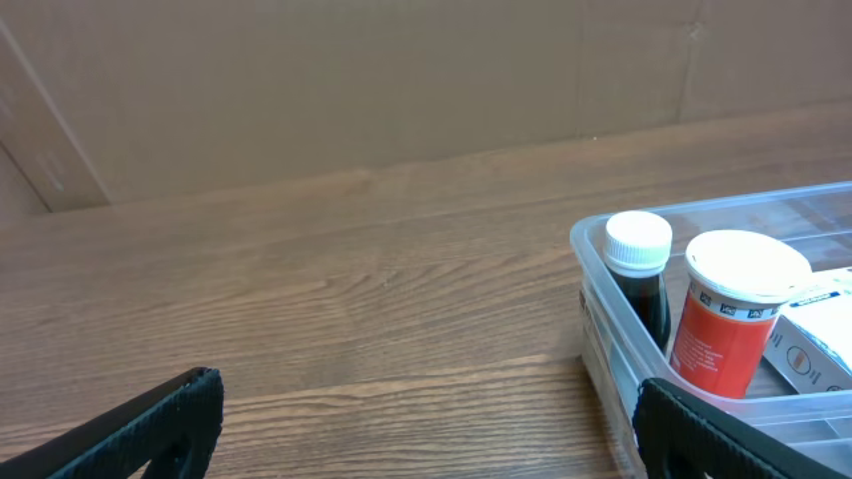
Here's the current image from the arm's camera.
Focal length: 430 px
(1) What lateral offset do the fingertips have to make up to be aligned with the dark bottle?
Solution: 97 millimetres to the right
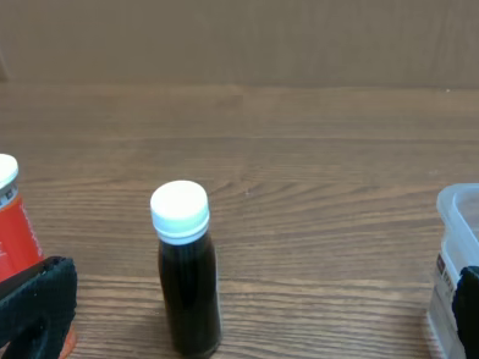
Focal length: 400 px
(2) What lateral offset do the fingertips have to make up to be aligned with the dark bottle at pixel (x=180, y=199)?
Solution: 43 millimetres to the left
